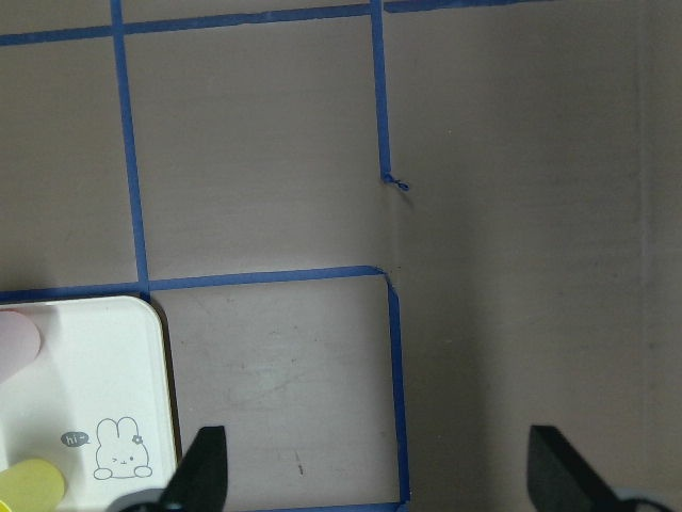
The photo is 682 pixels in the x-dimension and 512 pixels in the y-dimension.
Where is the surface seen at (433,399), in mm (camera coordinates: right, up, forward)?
(87, -138, 482)

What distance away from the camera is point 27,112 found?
0.46m

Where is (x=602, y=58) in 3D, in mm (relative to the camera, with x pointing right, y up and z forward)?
(238, 184, 453)

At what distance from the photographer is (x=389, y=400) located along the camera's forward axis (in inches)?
18.99

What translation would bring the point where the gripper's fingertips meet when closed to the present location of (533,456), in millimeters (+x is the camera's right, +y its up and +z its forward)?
(42, 1, -18)

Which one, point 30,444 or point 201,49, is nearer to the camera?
point 201,49

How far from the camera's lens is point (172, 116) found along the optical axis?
46.3 centimetres

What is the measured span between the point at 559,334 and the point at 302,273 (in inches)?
10.02

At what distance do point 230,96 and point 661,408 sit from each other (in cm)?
51.0

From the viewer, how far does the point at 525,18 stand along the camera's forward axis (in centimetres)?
45.0

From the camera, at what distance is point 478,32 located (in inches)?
17.79

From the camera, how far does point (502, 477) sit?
488 millimetres

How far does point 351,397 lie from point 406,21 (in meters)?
0.36

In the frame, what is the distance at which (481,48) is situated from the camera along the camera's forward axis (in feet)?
1.49

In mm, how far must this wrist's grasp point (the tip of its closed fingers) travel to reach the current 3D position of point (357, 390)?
330

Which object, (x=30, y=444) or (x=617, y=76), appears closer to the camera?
(x=617, y=76)

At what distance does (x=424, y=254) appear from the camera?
1.542 ft

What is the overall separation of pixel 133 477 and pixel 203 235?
25.2 cm

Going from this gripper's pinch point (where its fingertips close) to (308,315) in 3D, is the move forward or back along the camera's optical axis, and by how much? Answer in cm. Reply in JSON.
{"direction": "forward", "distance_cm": 31.6}

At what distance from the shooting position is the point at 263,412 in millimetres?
485

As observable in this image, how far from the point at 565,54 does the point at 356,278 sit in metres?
0.28

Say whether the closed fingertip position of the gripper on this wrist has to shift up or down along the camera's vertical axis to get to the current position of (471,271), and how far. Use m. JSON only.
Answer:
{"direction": "up", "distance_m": 0.045}

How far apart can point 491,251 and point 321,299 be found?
0.553 feet

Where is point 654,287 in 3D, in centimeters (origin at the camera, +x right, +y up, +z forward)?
(29.7, -2.8, 47.0)
